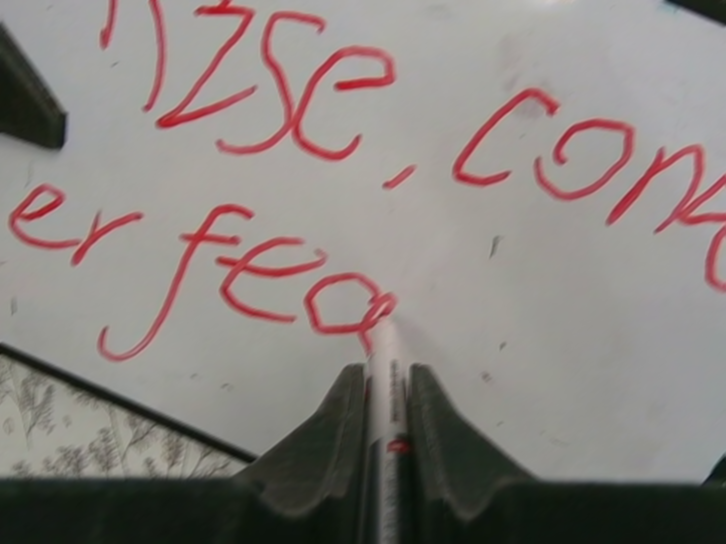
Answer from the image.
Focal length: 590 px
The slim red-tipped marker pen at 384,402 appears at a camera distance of 12.4 cm.
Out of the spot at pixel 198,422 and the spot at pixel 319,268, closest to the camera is the spot at pixel 319,268.
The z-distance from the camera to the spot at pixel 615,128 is 15.9 cm.
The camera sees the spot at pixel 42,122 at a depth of 19.7 cm.
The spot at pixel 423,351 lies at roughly 18.8 cm from the camera.
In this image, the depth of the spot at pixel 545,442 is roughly 18.7 cm.
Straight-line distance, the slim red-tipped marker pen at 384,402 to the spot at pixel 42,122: 15.2 cm.
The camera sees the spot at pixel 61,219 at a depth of 21.3 cm.
